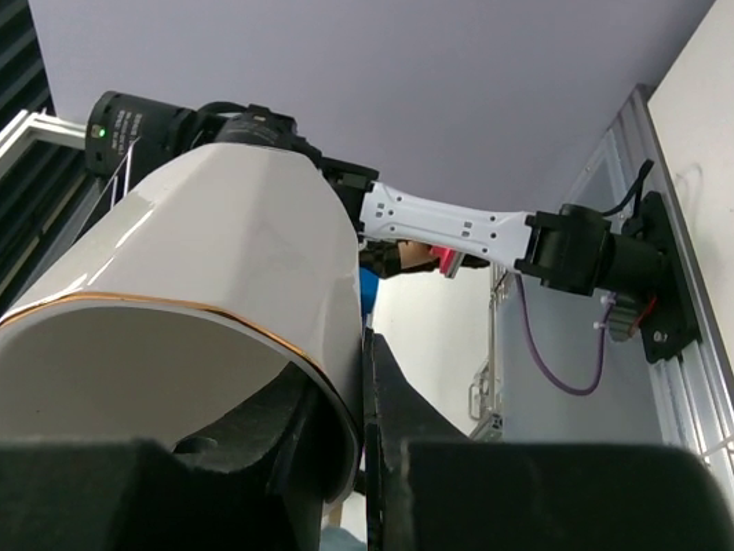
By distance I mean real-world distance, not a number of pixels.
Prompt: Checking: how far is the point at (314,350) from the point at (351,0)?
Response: about 70.0 centimetres

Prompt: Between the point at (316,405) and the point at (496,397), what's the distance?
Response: about 97.8 centimetres

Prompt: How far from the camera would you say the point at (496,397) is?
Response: about 102.1 centimetres

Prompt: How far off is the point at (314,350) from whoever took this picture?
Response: about 10.8 centimetres

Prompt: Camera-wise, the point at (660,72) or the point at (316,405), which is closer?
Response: the point at (316,405)

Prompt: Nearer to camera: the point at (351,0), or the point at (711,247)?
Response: the point at (711,247)

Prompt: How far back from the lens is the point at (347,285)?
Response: about 13.8 centimetres

